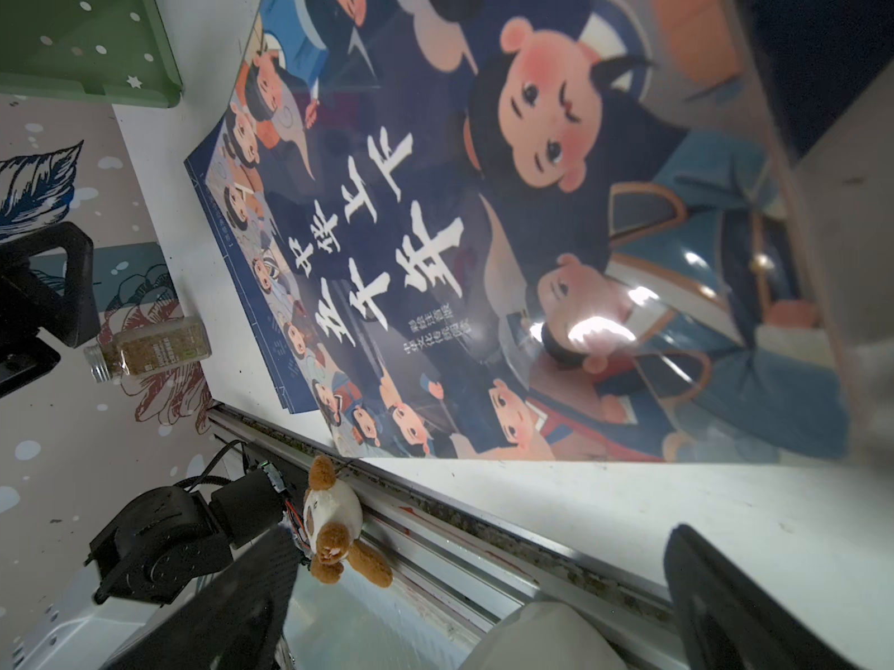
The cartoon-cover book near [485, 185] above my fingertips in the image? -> Yes.
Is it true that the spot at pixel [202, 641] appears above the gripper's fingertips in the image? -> No.
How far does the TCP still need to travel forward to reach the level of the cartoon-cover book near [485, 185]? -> 4.2 cm.
